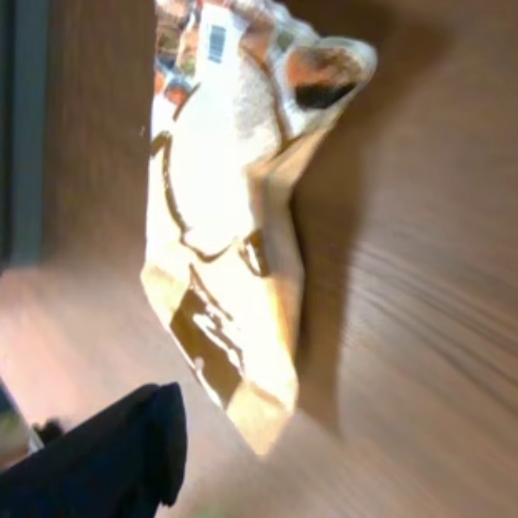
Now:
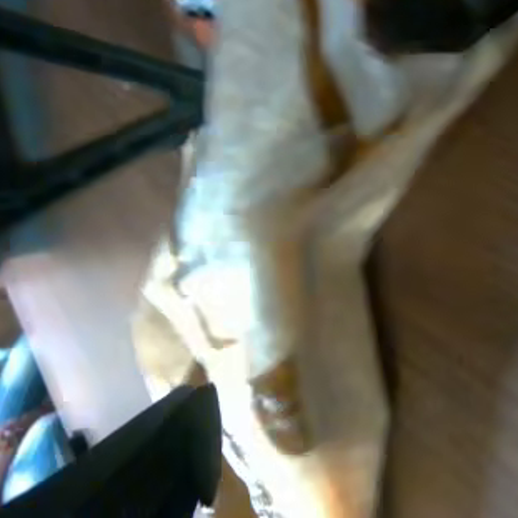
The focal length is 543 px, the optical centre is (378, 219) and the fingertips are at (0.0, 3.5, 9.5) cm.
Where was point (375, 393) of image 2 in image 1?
[296, 258]
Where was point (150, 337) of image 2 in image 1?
[155, 282]
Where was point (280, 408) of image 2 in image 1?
[255, 252]
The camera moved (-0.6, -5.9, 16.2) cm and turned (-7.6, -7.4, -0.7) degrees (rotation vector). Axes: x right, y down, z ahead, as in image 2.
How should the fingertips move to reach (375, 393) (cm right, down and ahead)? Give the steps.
In image 1: (296, 258)
Lens distortion: small
Without the rotation = (296, 258) rotated by (7.6, 7.4, 0.7) degrees = (367, 185)
Shift in y = 185 − 393 = -208 px
Pixels from centre = 185 − 219 = -34 px
Depth = (focal length × move down − pixels from centre × move ahead) ÷ shift = (543 × (-5.9) − (-34) × 16.2) ÷ (-208) = (-3203.7 − (-550.8)) ÷ (-208) = -2652.9 ÷ (-208) = 12.8 cm
Right of the camera = (x − centre x) × depth ÷ focal length = (375 − 378) × 12.8 ÷ 543 = -0.1 cm
Down from the camera = (y − centre y) × depth ÷ focal length = (393 − 219) × 12.8 ÷ 543 = 4.1 cm
Offset = (right, down, depth) − fingertips = (-0.1, 4.1, 12.8) − (0.0, 3.5, 9.5) = (-0.1, 0.6, 3.3) cm
Between the fingers? no
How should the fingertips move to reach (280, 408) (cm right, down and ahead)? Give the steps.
In image 1: (255, 252)
Lens distortion: small
Without the rotation = (255, 252) rotated by (7.6, 7.4, 0.7) degrees = (327, 179)
Shift in y = 179 − 408 = -229 px
Pixels from centre = 179 − 219 = -40 px
Depth = (focal length × move down − pixels from centre × move ahead) ÷ shift = (543 × (-5.9) − (-40) × 16.2) ÷ (-229) = (-3203.7 − (-648)) ÷ (-229) = -2555.7 ÷ (-229) = 11.2 cm
Right of the camera = (x − centre x) × depth ÷ focal length = (280 − 378) × 11.2 ÷ 543 = -2.0 cm
Down from the camera = (y − centre y) × depth ÷ focal length = (408 − 219) × 11.2 ÷ 543 = 3.9 cm
Offset = (right, down, depth) − fingertips = (-2.0, 3.9, 11.2) − (0.0, 3.5, 9.5) = (-2.0, 0.4, 1.7) cm
Between the fingers? maybe
